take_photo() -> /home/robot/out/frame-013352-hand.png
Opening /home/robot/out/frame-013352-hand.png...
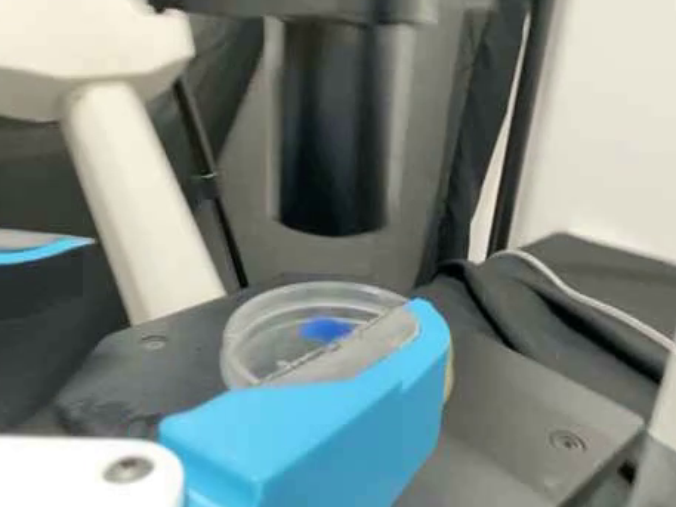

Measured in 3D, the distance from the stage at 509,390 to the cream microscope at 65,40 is 31.1 cm.
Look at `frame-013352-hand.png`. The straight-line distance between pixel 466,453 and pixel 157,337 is 15.5 cm.
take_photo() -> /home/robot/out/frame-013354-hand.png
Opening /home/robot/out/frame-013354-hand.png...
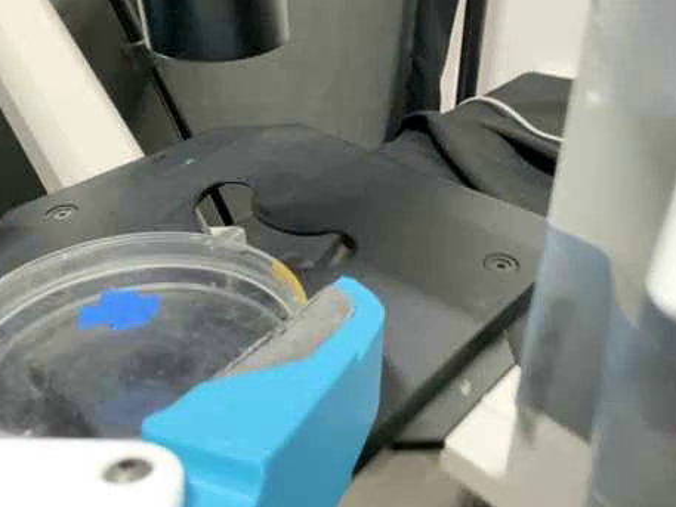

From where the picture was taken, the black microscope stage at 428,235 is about 25.6 cm away.
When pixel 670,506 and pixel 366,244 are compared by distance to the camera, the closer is pixel 670,506.
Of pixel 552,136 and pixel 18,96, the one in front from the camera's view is pixel 18,96.
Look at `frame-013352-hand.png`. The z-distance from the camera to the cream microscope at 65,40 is 37.6 cm.
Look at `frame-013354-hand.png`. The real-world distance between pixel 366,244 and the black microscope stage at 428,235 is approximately 2.5 cm.
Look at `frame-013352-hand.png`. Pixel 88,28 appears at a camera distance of 38.5 cm.
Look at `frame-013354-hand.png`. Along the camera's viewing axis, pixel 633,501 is 12.8 cm out.
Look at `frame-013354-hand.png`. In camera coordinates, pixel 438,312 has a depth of 21.7 cm.
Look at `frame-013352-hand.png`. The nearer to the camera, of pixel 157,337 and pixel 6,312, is pixel 6,312.
